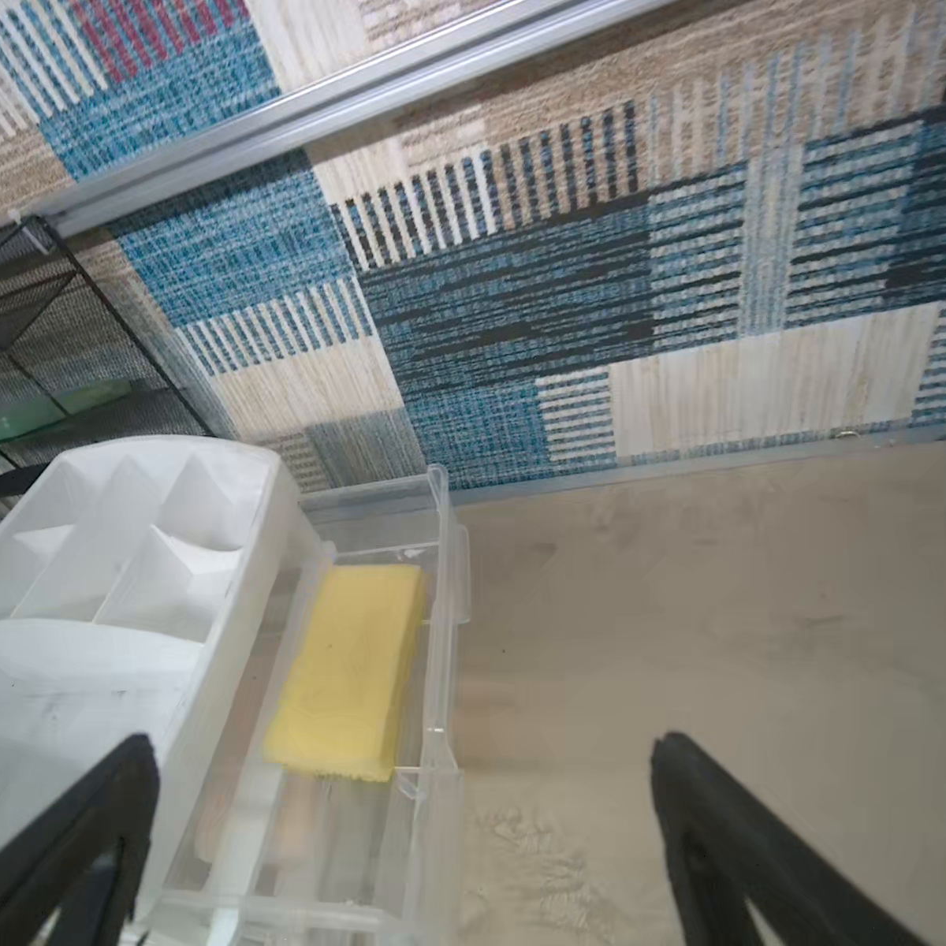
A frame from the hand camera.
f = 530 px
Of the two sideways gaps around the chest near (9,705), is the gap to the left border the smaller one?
yes

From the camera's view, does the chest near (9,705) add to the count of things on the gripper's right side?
no

